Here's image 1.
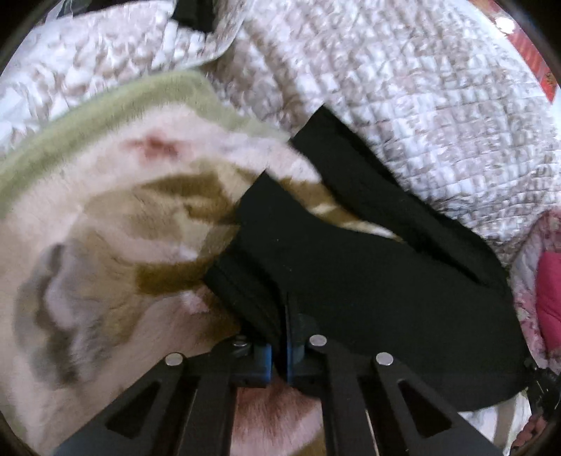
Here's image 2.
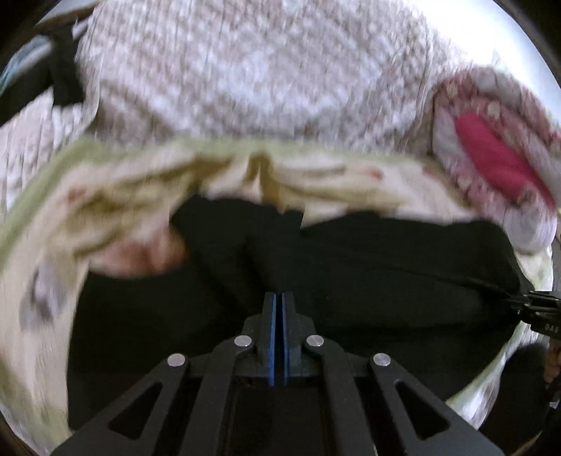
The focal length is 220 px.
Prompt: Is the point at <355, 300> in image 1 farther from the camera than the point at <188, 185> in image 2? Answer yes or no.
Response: No.

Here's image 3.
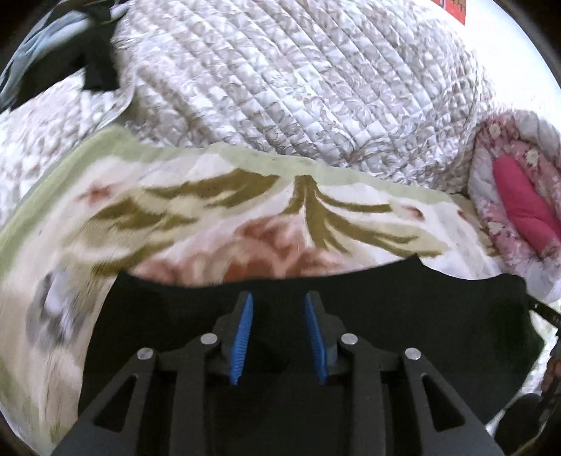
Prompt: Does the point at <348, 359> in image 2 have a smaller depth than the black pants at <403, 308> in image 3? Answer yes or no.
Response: Yes.

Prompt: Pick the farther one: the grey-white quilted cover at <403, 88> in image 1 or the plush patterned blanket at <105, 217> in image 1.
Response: The grey-white quilted cover.

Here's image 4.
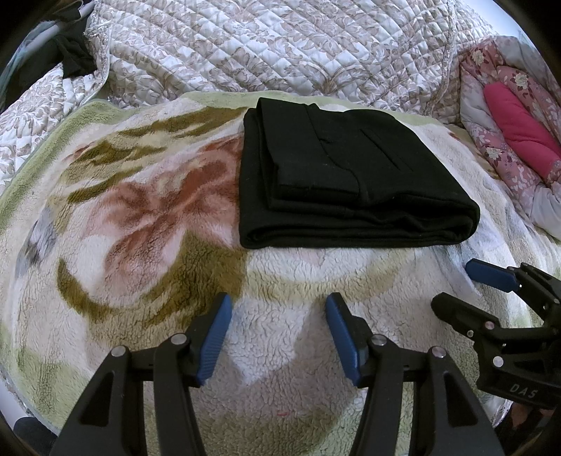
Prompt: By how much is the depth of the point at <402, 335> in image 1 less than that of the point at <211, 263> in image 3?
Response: 59 millimeters.

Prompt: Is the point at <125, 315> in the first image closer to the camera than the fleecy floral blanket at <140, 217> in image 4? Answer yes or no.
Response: Yes.

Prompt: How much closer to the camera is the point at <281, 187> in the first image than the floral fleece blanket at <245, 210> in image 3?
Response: 80 millimeters.

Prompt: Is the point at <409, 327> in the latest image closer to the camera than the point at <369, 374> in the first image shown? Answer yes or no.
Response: No.

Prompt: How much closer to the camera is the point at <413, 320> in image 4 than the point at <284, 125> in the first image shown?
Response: 205 millimeters.

